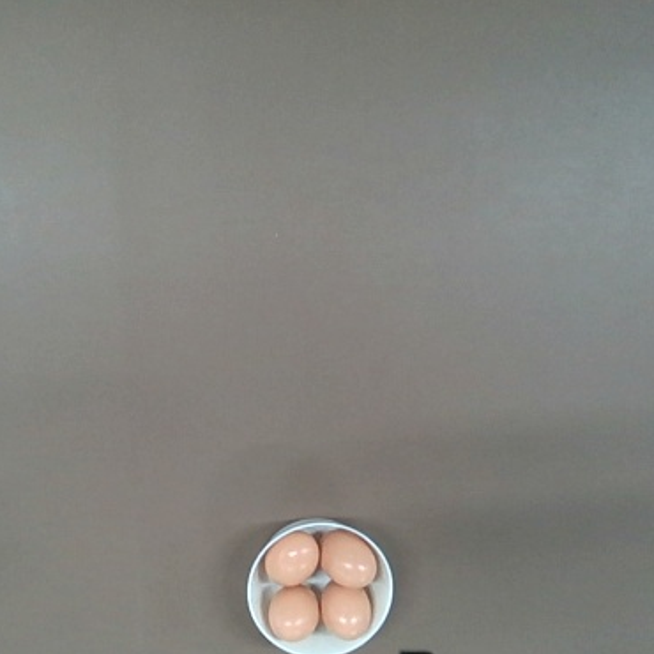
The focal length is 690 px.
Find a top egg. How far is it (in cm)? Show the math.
Pixel: (292, 555)
Edge pixels: (272, 579), (313, 538)
Size in the image = √((313 − 272)² + (579 − 538)²) = 58 px
Real size ≈ 4.8 cm
Distance = focal length × real size / size in the image = 690 × 4.8 / 58 = 57.1 cm
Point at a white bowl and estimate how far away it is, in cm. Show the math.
Pixel: (320, 644)
Edge pixels: (248, 588), (391, 588)
Size in the image = 391 − 248 = 143 px
Real size ≈ 11.7 cm
Distance = focal length × real size / size in the image = 690 × 11.7 / 143 = 56.5 cm
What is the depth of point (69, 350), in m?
0.559
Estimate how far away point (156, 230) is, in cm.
54.2
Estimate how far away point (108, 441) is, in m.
0.574
